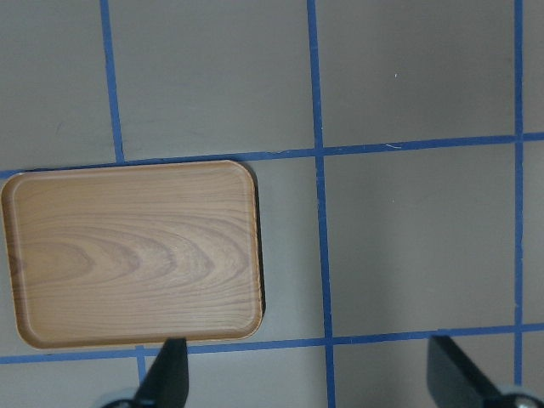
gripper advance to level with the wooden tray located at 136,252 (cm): 33.0
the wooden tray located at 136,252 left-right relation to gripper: left
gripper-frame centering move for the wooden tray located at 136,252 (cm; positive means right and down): (-18.8, 3.9)
